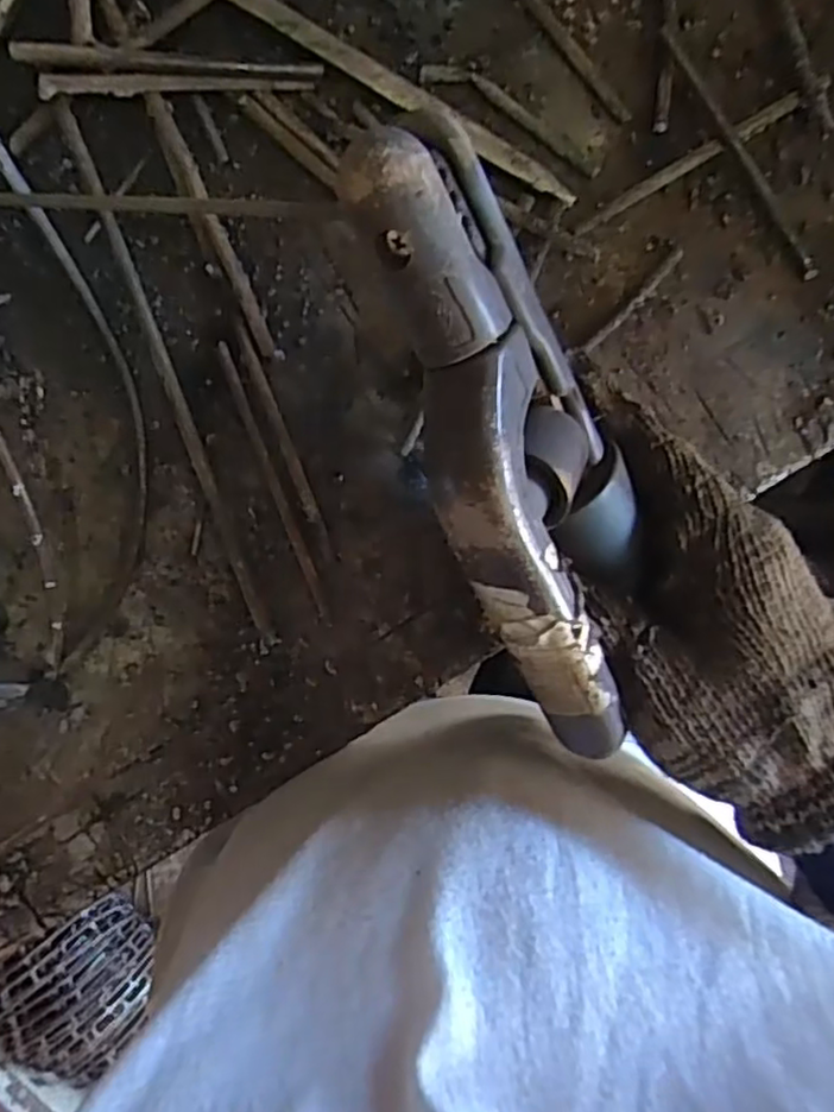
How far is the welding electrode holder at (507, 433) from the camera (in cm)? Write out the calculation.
Endpoints: (344, 152), (624, 738)
Real size: about 17.8 cm
Size in pixels = sqrt((624 - 344)^2 + (738 - 152)^2) = 649 px
Focal length: about 790 px
Depth = focal length * real size / size in pixels = 790 * 17.8 / 649 = 21.7 cm
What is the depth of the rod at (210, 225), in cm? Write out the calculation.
Endpoints: (150, 93), (268, 357)
Real size: about 11.1 cm
Size in pixels = sqrt((268 - 150)^2 + (357 - 93)^2) = 289 px
Depth = focal length * real size / size in pixels = 790 * 11.1 / 289 = 30.3 cm
